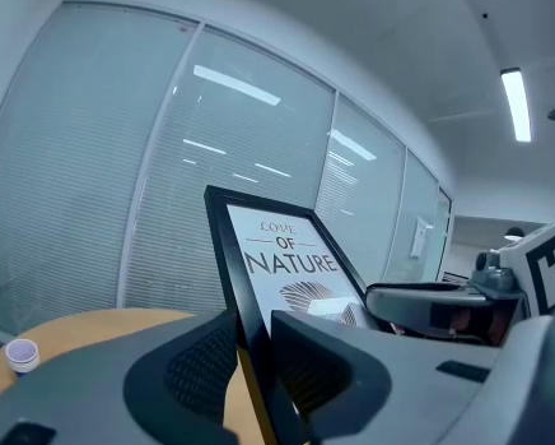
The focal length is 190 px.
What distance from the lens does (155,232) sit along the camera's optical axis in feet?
2.98

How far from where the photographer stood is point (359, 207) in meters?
1.61

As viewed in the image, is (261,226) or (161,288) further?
(161,288)

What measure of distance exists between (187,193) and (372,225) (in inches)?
61.74

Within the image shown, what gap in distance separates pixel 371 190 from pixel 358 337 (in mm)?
1820

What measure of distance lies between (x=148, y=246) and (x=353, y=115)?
5.963 feet

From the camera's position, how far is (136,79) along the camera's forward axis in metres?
0.74

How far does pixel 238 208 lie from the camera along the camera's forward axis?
0.510 feet

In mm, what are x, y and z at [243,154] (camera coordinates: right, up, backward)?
(-197, 405, -1095)

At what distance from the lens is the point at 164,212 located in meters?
0.92

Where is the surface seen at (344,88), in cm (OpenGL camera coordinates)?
(59.5, 113.0, -141.9)

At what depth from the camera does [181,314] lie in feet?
2.48

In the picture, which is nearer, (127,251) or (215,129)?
(127,251)

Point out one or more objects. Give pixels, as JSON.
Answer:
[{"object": "long ceiling light strip", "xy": [516, 105]}]

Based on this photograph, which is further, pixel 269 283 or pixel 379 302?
pixel 379 302

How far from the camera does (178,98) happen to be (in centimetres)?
87.4

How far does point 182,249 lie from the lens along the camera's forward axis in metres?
0.99

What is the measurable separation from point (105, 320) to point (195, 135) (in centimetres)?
98.2
